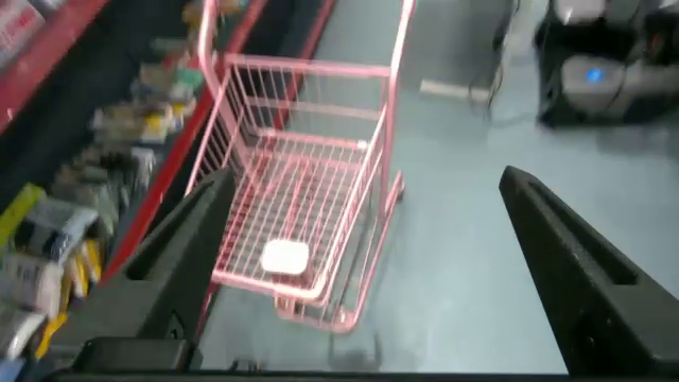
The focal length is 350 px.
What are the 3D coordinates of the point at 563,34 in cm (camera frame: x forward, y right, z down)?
(144.8, 96.6, -67.4)

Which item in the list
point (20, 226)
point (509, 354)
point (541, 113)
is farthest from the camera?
point (541, 113)

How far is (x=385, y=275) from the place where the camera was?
1260 millimetres

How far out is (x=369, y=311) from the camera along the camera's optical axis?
1216 mm

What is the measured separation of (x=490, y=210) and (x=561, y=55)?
76.4 cm

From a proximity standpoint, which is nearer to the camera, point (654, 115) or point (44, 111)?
point (44, 111)

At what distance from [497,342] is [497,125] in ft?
2.81

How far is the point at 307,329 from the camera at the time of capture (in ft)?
4.00

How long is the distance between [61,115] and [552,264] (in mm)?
1259

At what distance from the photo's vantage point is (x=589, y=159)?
1.35m

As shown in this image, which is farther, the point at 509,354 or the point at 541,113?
the point at 541,113

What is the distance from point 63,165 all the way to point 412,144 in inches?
47.42

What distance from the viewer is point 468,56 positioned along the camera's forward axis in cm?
162.9

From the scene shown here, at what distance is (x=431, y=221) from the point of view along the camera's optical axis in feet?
4.34

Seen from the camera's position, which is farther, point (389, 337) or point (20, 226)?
point (389, 337)

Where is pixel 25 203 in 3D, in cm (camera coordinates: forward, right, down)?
(87.1, -77.3, 2.2)

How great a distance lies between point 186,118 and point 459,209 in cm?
101.3

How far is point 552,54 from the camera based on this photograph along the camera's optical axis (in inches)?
57.75

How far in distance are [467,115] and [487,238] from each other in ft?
1.81

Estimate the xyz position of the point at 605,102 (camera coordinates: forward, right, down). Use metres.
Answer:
(1.233, 0.971, -0.330)

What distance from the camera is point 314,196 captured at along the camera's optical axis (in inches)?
55.07

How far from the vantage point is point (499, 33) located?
5.372ft

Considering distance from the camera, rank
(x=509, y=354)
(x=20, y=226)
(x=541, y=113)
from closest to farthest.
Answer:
(x=20, y=226), (x=509, y=354), (x=541, y=113)
